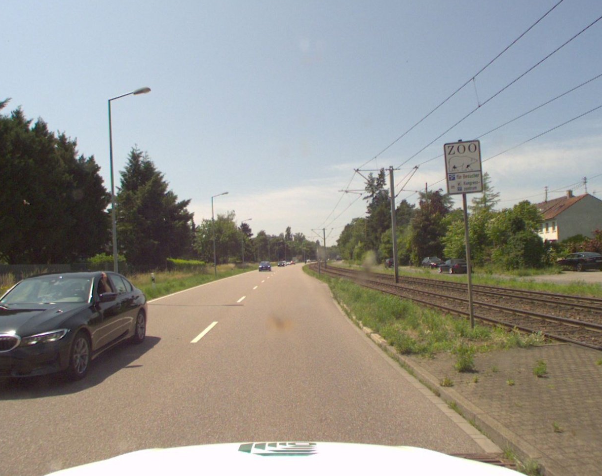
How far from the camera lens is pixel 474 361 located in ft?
22.0

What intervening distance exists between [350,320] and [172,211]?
49.9 m

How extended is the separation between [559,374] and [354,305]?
9310mm

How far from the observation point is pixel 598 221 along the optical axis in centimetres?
7280

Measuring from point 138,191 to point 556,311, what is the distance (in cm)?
5300

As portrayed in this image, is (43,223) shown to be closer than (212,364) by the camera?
No

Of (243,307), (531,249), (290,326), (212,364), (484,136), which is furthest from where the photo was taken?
(531,249)

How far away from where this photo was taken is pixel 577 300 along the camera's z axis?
16.4 metres

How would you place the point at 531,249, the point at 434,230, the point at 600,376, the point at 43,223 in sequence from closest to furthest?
1. the point at 600,376
2. the point at 43,223
3. the point at 531,249
4. the point at 434,230

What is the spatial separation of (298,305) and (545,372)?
37.4 ft

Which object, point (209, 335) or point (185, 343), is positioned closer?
point (185, 343)

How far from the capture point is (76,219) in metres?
31.4

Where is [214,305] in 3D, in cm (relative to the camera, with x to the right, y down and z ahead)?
(-324, 247, 1733)

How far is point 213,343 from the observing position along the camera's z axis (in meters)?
9.00

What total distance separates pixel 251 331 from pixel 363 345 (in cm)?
290

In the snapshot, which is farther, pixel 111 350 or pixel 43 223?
pixel 43 223

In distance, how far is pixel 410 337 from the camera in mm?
8503

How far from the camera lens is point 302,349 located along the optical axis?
8.34 meters

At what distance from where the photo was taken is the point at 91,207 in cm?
3382

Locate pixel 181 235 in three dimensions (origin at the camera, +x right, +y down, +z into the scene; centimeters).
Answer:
(-1493, -19, 5845)

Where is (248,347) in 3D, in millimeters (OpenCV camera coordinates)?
(-964, 1974, 8533)

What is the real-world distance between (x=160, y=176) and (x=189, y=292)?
3281 centimetres

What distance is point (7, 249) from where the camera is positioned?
28.4m
